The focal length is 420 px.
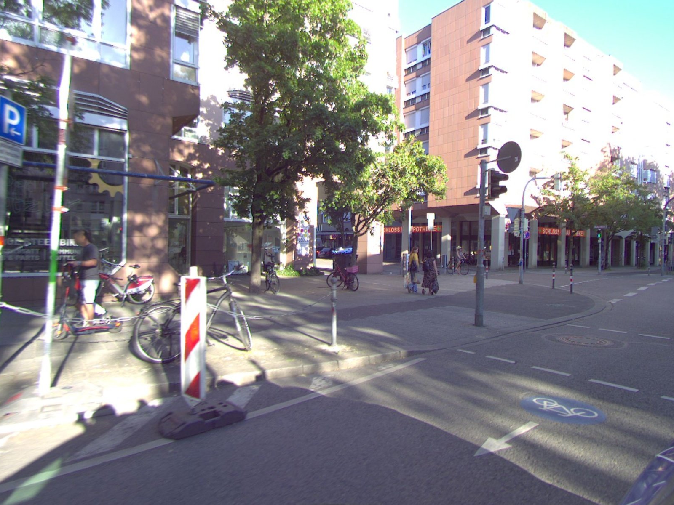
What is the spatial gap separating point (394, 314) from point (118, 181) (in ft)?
25.7

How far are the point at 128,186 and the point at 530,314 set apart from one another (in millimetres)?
10580

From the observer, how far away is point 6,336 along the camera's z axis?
6819 millimetres

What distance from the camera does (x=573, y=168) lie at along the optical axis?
107 feet

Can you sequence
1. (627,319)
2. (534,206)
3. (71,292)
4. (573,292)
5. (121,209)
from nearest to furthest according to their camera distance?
1. (71,292)
2. (627,319)
3. (121,209)
4. (573,292)
5. (534,206)

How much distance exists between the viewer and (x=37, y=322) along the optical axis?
7956 millimetres

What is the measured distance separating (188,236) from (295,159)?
32.2 ft

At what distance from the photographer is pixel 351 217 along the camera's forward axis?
638 inches

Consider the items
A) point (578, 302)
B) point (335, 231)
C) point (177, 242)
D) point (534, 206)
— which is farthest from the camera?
point (335, 231)

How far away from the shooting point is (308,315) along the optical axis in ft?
30.7

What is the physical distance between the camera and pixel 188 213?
19.3 meters

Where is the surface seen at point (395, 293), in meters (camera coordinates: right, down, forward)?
(2.05, 1.38, 14.77)

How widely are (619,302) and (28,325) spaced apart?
49.0 ft

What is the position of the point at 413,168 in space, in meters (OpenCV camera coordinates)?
(2.52, -2.70, 13.87)

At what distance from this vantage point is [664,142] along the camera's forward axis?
2077 inches

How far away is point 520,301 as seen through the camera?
495 inches

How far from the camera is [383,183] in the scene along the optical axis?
1714 cm

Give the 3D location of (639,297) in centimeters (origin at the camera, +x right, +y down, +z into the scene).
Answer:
(1010, 144, 1407)

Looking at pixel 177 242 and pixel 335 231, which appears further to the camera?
pixel 335 231

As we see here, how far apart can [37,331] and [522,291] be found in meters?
14.3

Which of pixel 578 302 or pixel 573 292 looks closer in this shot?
pixel 578 302

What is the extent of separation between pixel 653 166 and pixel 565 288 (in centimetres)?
4691

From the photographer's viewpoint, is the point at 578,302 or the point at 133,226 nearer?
the point at 133,226
